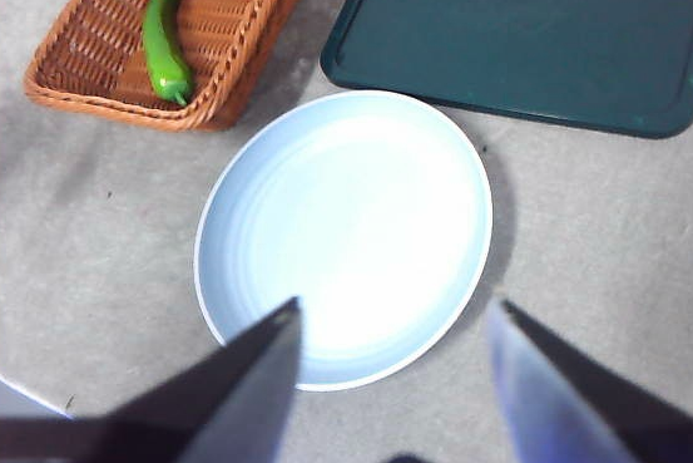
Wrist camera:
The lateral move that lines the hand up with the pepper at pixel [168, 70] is 0.170 metres left.
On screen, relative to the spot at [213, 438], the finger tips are higher.
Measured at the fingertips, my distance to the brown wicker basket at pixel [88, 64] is 0.446 metres.
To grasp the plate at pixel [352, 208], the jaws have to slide left.
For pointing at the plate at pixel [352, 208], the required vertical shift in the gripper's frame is down.
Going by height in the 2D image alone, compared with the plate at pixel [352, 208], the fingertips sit lower.
